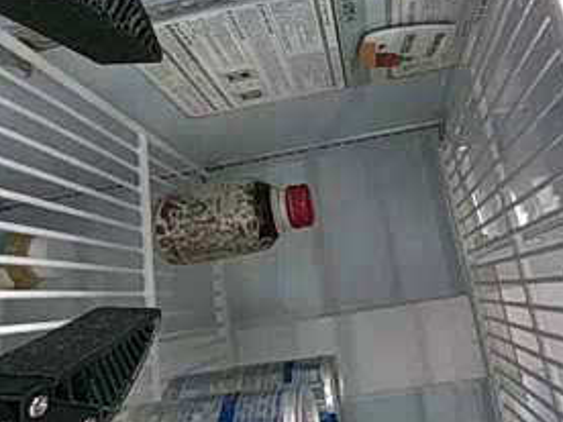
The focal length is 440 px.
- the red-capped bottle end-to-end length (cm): 12.9
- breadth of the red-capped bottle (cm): 5.7
